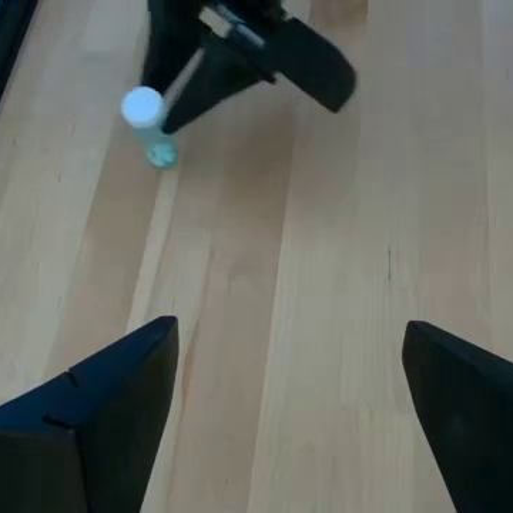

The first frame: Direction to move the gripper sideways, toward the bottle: left.
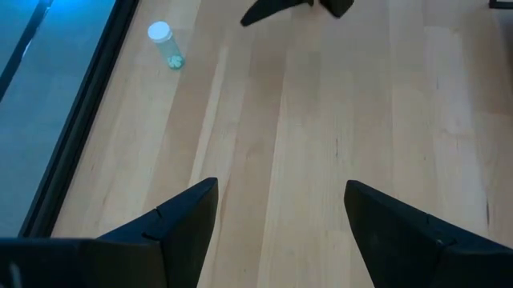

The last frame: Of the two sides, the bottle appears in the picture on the left.
